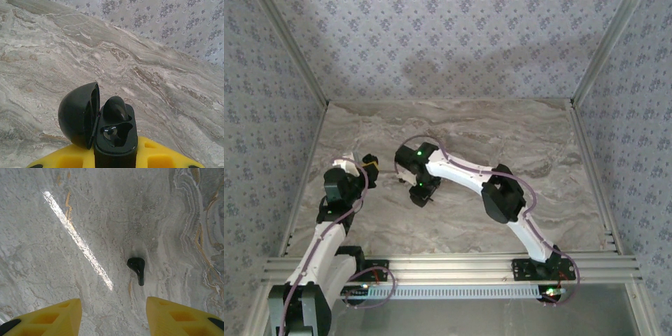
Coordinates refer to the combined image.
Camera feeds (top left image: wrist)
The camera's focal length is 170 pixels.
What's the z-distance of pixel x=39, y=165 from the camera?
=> 0.062 meters
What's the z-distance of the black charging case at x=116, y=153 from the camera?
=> 0.067 meters
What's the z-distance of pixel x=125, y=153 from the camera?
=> 0.067 meters
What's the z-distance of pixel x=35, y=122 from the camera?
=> 0.241 meters
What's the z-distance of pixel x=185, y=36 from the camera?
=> 0.612 meters
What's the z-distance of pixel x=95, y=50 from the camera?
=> 0.406 meters
